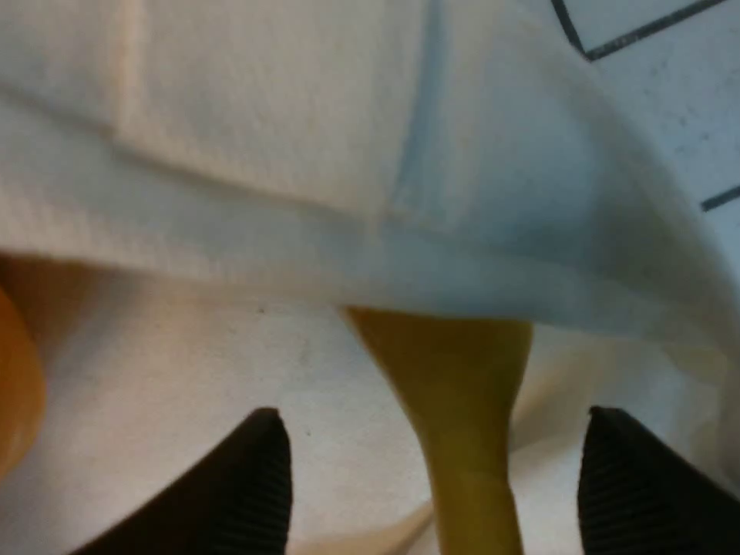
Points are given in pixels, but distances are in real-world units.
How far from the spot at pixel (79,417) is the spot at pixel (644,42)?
~6 in

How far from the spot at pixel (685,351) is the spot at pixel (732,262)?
~1 in

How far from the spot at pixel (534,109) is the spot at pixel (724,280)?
~2 in

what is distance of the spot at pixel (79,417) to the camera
~6 in

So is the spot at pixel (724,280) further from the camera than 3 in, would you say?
Yes

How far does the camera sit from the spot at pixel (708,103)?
~6 in

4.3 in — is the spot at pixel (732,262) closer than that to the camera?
No

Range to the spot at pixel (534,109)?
~5 in

